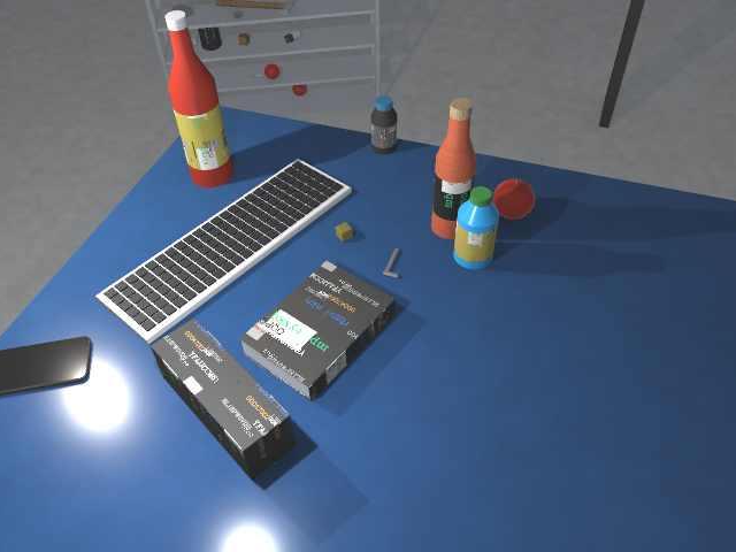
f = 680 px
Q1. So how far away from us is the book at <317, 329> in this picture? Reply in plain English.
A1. Estimated at 93.3 cm.

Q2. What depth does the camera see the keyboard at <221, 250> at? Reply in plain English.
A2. It's 106.6 cm away.

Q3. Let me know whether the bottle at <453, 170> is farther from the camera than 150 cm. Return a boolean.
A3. false

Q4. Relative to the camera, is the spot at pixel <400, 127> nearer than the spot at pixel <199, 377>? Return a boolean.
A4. false

